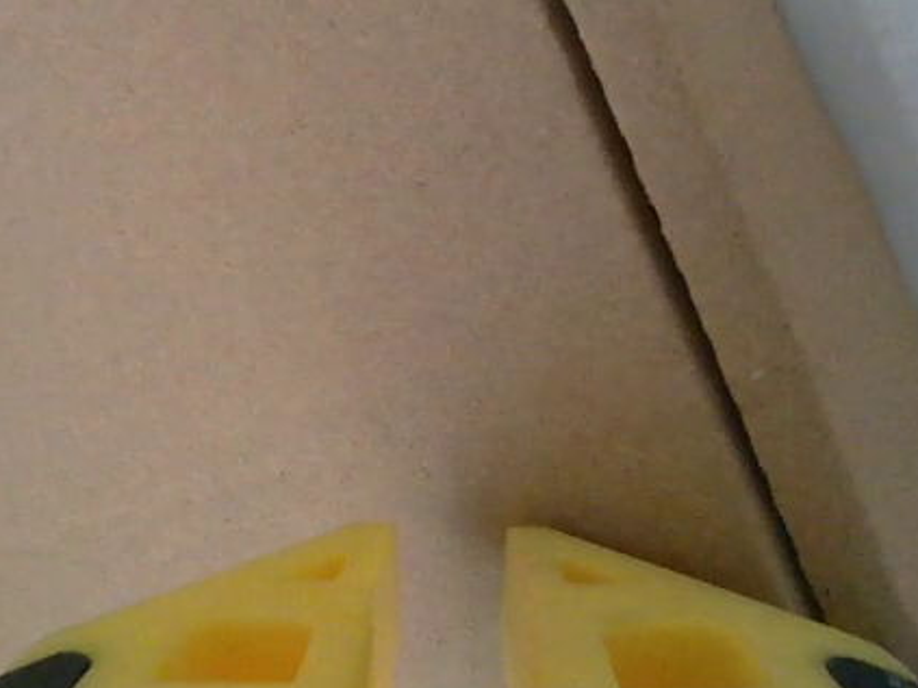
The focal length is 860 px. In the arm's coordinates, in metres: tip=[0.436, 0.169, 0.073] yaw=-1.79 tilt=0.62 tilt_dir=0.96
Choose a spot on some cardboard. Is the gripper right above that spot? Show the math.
Cardboard: at (252, 183)
Going straight down, the gripper lands at: (495, 527)
Gap right in the picture ≈ -0.039 m
Gap up in the picture ≈ 0.037 m
Picture right, in the arm's axes = (cos(yaw), sin(yaw)) = (cos(-1.79), sin(-1.79)) = (-0.217, -0.976)
Picture up, in the arm's axes = (-sin(yaw), cos(yaw)) = (0.976, -0.217)
Move = gap right · picture right + gap up · picture up = -0.039 · (-0.217, -0.976) + 0.037 · (0.976, -0.217) = (0.045, 0.030) m
Target = tip + move = (0.436, 0.169) + (0.045, 0.030) = (0.481, 0.199) m
Distance to move = √(0.045² + 0.030²) = 0.054 m
Lined up (within 0.02 m)? 0.054 ≥ 0.02, so no
